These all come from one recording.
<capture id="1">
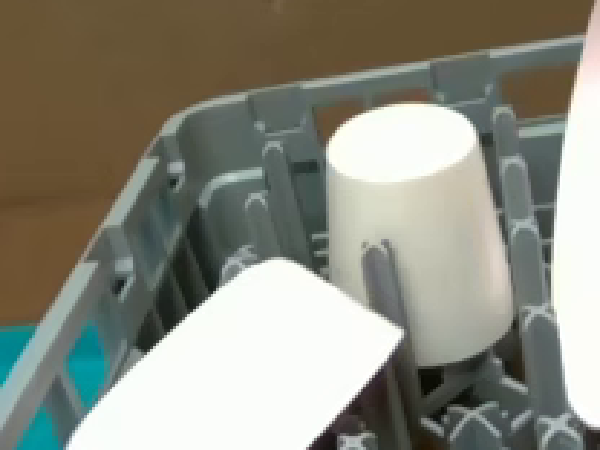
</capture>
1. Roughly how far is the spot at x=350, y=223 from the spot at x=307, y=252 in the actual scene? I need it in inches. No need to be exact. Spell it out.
five inches
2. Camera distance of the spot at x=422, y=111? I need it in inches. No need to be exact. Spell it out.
fifteen inches
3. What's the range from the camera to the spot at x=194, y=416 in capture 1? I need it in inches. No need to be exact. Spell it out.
ten inches
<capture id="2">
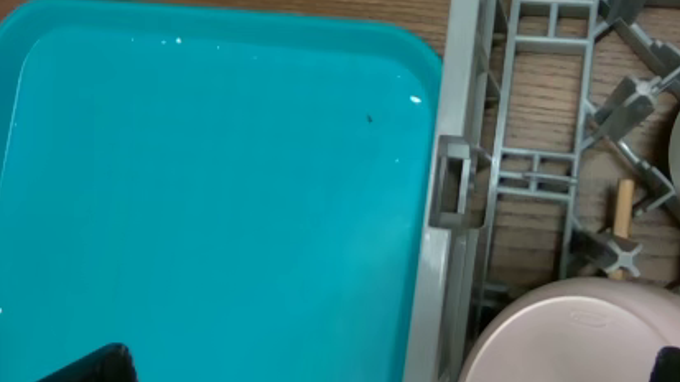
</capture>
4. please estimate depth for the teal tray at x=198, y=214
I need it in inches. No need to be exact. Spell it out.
twelve inches
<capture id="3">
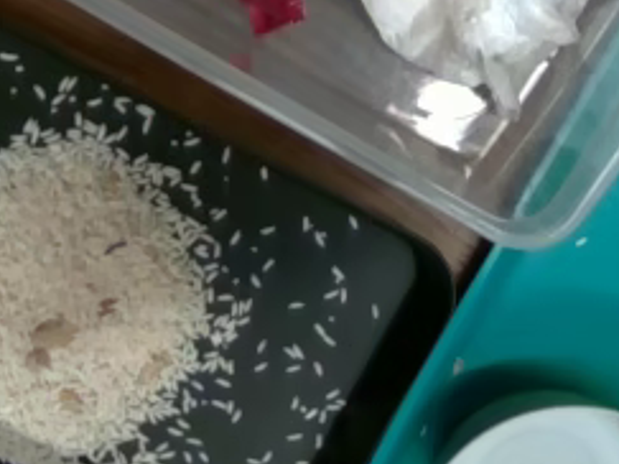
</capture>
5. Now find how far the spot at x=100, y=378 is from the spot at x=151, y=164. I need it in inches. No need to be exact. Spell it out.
four inches
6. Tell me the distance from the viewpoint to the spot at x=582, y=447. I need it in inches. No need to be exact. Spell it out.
fourteen inches
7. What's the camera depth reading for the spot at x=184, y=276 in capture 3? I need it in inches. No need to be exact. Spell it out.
fourteen inches
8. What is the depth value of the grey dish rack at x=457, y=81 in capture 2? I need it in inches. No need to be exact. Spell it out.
seven inches
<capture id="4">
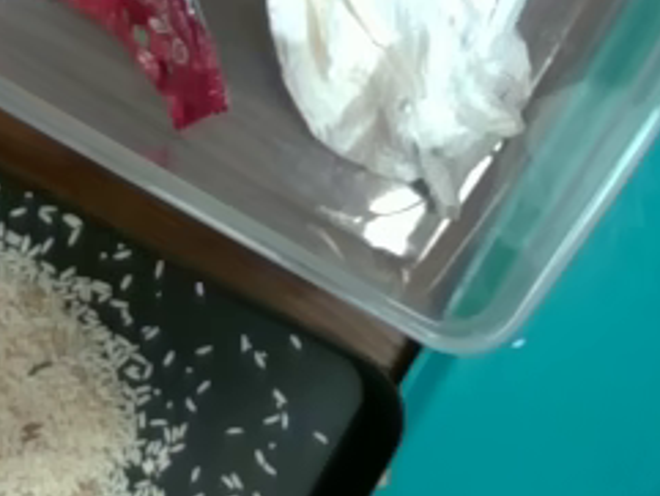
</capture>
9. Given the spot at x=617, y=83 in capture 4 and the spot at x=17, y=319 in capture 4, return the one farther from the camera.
the spot at x=17, y=319 in capture 4
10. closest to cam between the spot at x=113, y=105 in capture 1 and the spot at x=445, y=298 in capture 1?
the spot at x=445, y=298 in capture 1
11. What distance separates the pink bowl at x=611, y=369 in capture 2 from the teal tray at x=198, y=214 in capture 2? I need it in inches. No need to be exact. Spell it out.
nine inches
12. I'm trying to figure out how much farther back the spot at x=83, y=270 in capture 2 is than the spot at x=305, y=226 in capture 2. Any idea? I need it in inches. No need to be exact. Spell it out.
two inches
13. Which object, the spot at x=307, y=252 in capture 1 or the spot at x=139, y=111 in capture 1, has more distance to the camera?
the spot at x=139, y=111 in capture 1
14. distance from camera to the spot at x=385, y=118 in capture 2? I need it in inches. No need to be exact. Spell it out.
eleven inches
